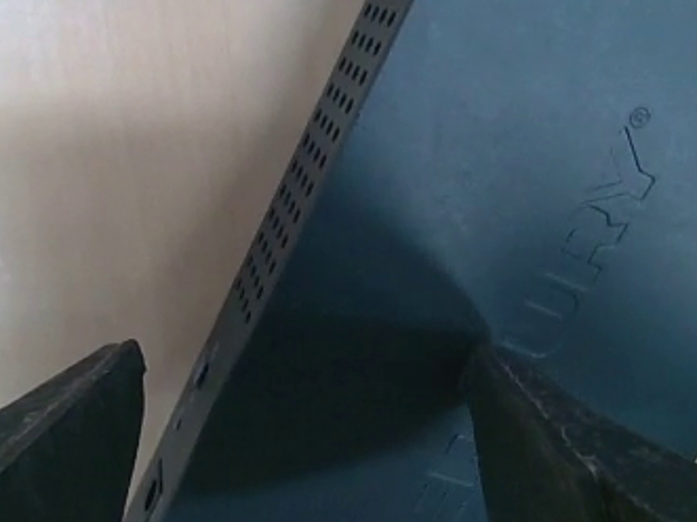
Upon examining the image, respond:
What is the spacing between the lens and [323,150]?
0.137m

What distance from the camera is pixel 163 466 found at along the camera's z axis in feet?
0.519

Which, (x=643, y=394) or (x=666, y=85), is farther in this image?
(x=643, y=394)

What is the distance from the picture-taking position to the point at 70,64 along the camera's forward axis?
5.48 inches

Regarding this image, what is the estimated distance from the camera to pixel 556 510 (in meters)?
0.094

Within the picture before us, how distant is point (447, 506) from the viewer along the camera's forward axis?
16.0 centimetres

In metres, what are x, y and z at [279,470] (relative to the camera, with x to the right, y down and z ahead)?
(-0.013, 0.038, 0.149)

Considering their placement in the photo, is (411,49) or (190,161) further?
(190,161)

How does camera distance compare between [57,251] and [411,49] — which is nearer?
[411,49]

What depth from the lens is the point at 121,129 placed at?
0.476ft

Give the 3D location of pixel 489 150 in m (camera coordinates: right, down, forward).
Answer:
(0.023, -0.018, 0.135)

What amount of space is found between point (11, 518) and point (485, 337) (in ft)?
0.281

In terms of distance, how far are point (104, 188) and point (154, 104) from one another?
0.018 meters

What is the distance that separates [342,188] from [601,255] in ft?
0.161

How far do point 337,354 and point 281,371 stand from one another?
0.010m

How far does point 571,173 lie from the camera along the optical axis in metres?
0.139

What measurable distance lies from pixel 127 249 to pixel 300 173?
3.6 cm

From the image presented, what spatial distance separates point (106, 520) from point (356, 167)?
0.221 ft

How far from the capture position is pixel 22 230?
14.8 centimetres

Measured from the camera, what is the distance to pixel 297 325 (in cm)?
13.9

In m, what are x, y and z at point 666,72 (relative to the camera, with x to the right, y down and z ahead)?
(0.052, -0.031, 0.136)
